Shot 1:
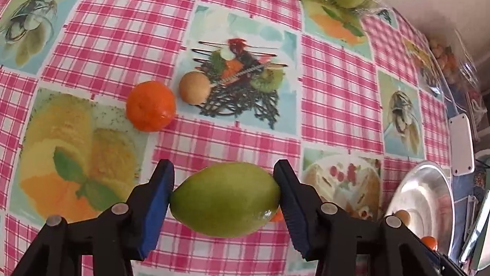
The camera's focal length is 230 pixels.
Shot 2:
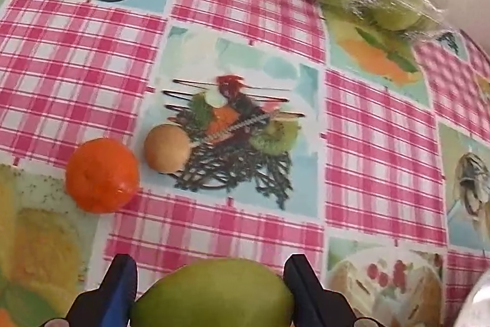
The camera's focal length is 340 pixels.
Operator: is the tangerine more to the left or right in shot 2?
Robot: left
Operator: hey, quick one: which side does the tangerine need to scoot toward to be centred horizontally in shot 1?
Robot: right
